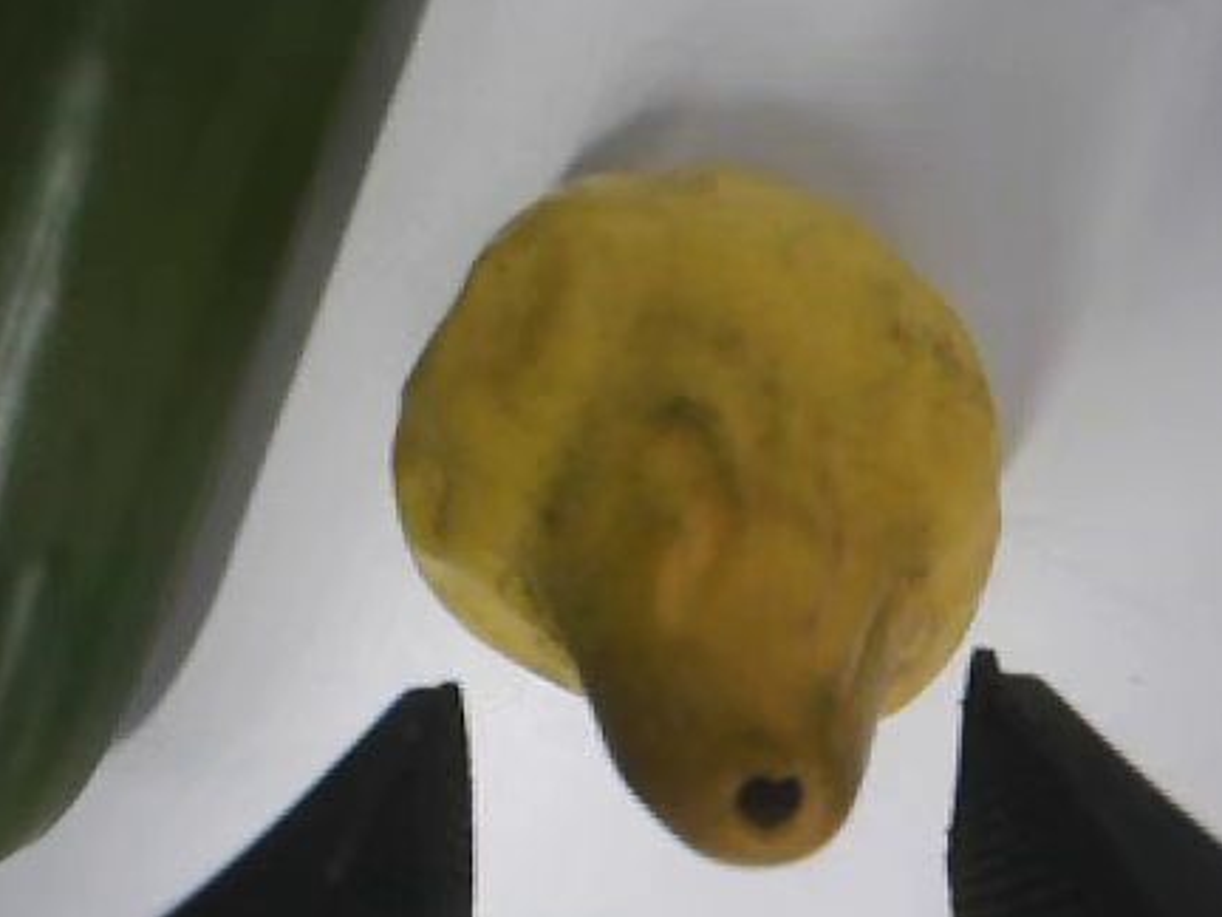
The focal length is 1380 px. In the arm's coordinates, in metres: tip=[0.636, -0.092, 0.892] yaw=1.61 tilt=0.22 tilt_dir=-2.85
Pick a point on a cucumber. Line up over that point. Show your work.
Cucumber: at (156, 15)
Where the gripper would land: (711, 767)
Gap right in the picture ≈ -0.067 m
Gap up in the picture ≈ 0.070 m
Picture right, in the arm's axes = (cos(yaw), sin(yaw)) = (cos(1.61), sin(1.61)) = (-0.039, 0.999)
Picture up, in the arm's axes = (-sin(yaw), cos(yaw)) = (-0.999, -0.039)
Move = gap right · picture right + gap up · picture up = -0.067 · (-0.039, 0.999) + 0.070 · (-0.999, -0.039) = (-0.067, -0.070) m
New position = tip + move = (0.636, -0.092) + (-0.067, -0.070) = (0.569, -0.162) m
Length of the move = √((-0.067)² + (-0.070)²) = 0.097 m
Lined up to begin with (within 0.02 m)? 0.097 ≥ 0.02, so no
